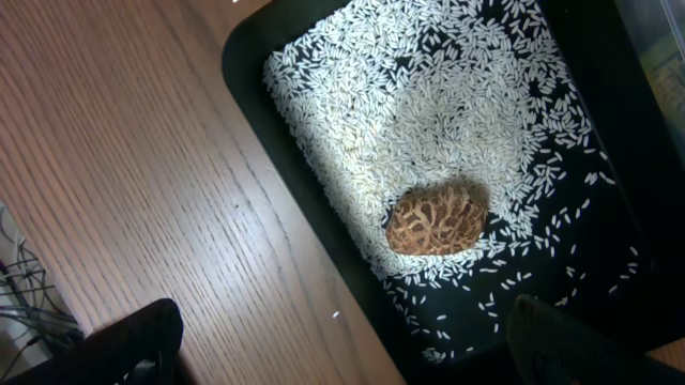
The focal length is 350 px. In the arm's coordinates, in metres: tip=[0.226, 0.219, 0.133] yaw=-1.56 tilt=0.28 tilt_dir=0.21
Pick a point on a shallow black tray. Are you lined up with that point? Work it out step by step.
Shallow black tray: pixel (636, 317)
Going straight down, the gripper lands at: (355, 206)
Gap right in the image ~ 0.183 m
Gap up in the image ~ -0.066 m
Image right, in the arm's axes = (cos(yaw), sin(yaw)) = (cos(-1.56), sin(-1.56)) = (0.011, -1.000)
Image up, in the arm's axes = (-sin(yaw), cos(yaw)) = (1.000, 0.011)
Move = gap right * image right + gap up * image up = 0.183 * (0.011, -1.000) + (-0.066) * (1.000, 0.011) = (-0.064, -0.184) m
New position = tip + move = (0.226, 0.219) + (-0.064, -0.184) = (0.162, 0.035) m
Length of the move = sqrt((-0.064)**2 + (-0.184)**2) = 0.195 m
Lined up (within 0.02 m)? 0.195 >= 0.02, so no
